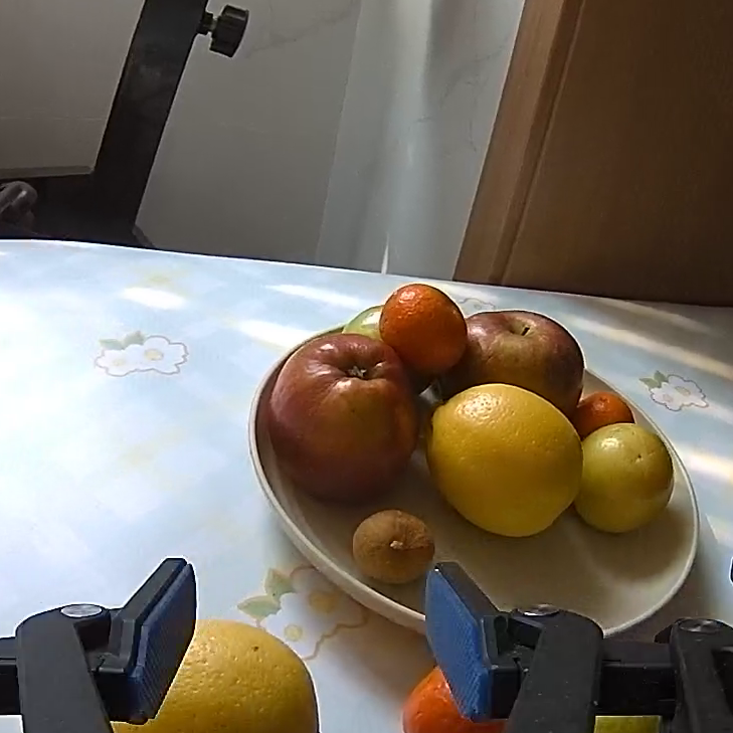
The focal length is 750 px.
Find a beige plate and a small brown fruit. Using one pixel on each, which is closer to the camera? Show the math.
Beige plate: at (582, 573), depth ≈ 28.7 cm
Small brown fruit: at (393, 545), depth ≈ 25.4 cm
Comparison: 25.4 < 28.7
Closer: small brown fruit
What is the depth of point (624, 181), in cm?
48.9
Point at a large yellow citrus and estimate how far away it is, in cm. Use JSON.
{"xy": [507, 457], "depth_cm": 26.6}
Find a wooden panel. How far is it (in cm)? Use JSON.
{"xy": [703, 20], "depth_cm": 41.3}
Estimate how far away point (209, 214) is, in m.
1.108
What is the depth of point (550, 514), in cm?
27.2
